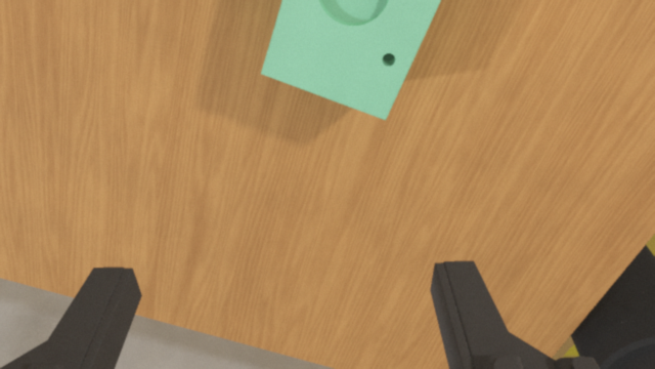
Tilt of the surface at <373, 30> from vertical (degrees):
90 degrees
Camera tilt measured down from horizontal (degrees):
59 degrees
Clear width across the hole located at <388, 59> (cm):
0.6 centimetres
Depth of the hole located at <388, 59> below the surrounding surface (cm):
0.8 centimetres
